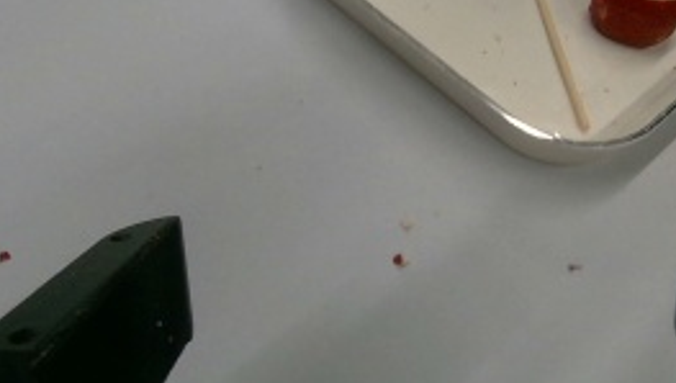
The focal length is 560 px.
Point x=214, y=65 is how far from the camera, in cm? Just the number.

18.4

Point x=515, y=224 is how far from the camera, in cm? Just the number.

15.3

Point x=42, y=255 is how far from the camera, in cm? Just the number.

14.8

